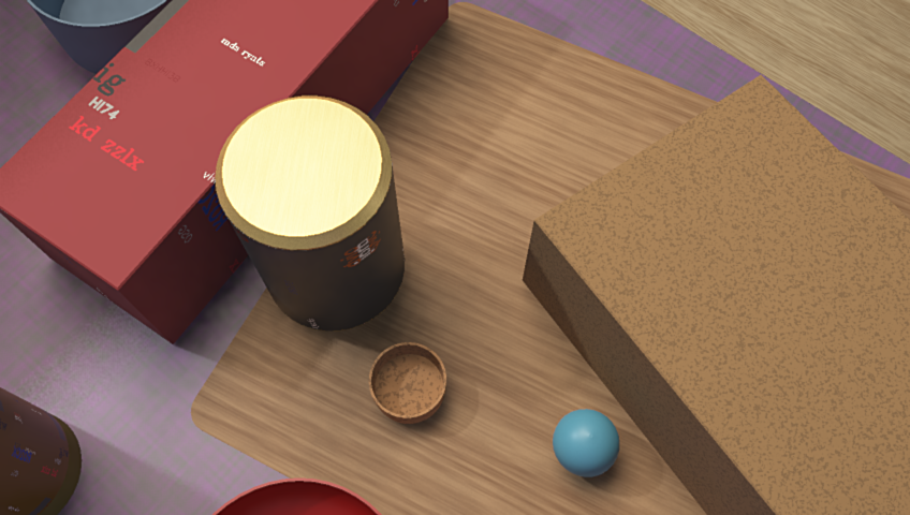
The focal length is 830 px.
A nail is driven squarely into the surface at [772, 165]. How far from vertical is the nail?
~0°
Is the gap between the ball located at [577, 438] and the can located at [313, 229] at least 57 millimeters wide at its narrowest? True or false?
true
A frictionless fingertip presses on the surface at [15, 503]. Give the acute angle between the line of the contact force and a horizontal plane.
~0°
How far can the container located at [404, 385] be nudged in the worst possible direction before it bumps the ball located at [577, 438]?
~56 millimeters
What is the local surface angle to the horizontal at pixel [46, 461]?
~90°
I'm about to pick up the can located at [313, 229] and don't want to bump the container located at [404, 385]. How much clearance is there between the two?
~22 millimeters
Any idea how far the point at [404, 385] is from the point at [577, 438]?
~92 millimeters
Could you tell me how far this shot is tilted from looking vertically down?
~24°
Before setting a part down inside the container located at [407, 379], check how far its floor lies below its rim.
~14 millimeters
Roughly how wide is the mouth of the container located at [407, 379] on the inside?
~35 millimeters
